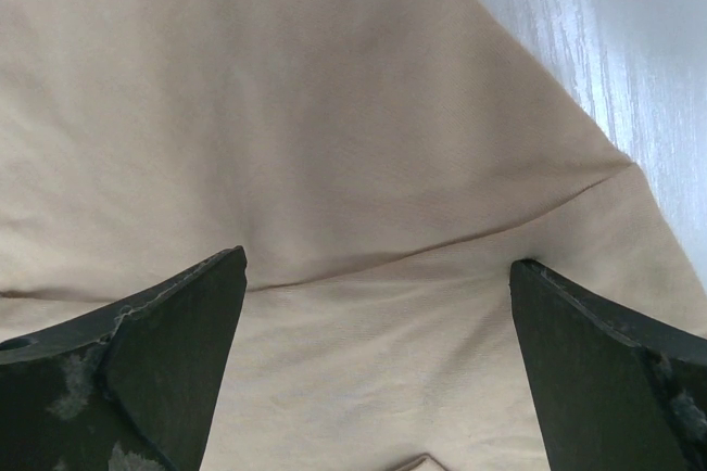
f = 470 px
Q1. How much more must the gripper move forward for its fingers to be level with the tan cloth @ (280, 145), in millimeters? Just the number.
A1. 27

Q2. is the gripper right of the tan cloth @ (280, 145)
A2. yes

